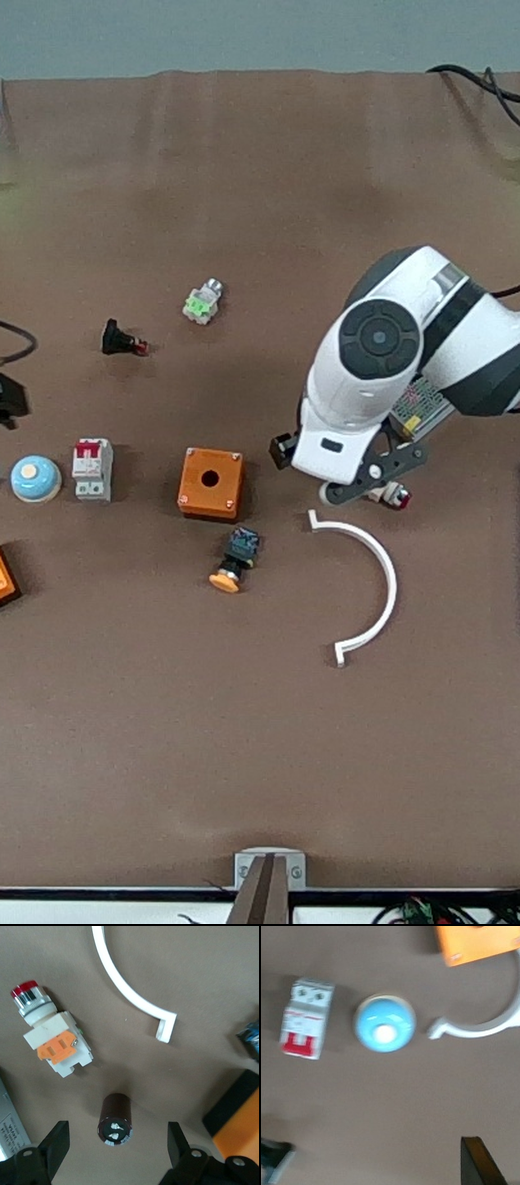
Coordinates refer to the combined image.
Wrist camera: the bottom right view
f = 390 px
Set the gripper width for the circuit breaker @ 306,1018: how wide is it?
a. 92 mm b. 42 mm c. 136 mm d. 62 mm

b

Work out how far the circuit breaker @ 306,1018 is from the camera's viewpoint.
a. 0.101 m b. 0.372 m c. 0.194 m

b

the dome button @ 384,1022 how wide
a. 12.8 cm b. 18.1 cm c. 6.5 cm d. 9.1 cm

c

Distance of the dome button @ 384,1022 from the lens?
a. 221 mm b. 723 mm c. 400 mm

c

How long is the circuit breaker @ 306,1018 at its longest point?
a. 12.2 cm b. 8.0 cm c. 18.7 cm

b

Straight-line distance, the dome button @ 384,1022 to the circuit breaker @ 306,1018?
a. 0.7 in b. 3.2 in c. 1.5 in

b

